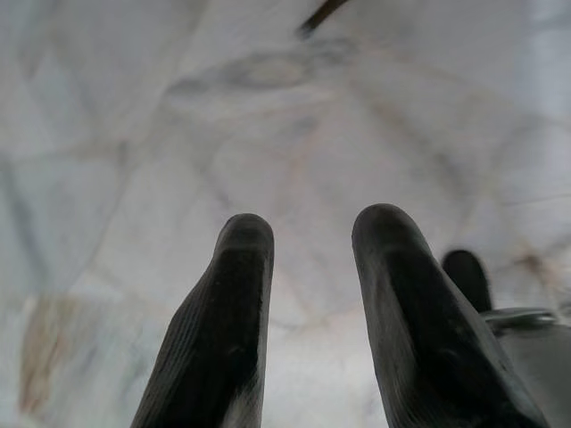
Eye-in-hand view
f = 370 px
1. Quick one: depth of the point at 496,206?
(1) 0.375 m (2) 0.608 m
(2) 0.608 m
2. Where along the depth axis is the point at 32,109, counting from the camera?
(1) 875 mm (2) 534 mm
(1) 875 mm
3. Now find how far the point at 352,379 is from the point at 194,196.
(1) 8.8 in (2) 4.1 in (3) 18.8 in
(3) 18.8 in
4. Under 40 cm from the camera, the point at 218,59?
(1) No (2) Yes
(1) No
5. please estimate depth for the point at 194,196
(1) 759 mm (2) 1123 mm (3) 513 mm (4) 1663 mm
(1) 759 mm
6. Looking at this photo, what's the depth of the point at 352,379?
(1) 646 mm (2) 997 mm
(1) 646 mm
